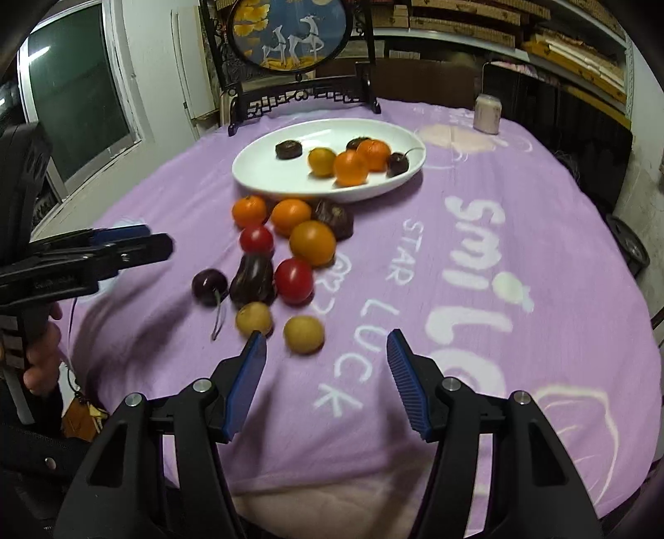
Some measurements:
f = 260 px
Could you tell me how far apart the spot at [372, 312] and the spot at [277, 337] really are? Reply in plain English.
The distance separating the spot at [372, 312] and the spot at [277, 337] is roughly 6.9 centimetres.
Please estimate how far the spot at [140, 344] lies from the spot at [429, 67]. Reply in plain English.
The spot at [429, 67] lies at a distance from the spot at [140, 344] of about 140.0 centimetres.
How far into the scene is the spot at [372, 312], counting from the camera? Reply in plain English.
The camera is separated from the spot at [372, 312] by 17.8 centimetres.
What's the camera depth reading for the spot at [142, 177]? Reply in plain English.
The spot at [142, 177] has a depth from the camera of 106.2 centimetres.
How much distance lies between the spot at [301, 81] and the spot at [142, 177], point to point? Reply in plain English.
A straight line from the spot at [301, 81] to the spot at [142, 177] would be 110.2 centimetres long.
hey which is further back, the spot at [301, 81] or the spot at [140, 344]
Reply in plain English.
Between the spot at [301, 81] and the spot at [140, 344], the more distant from the lens is the spot at [301, 81].
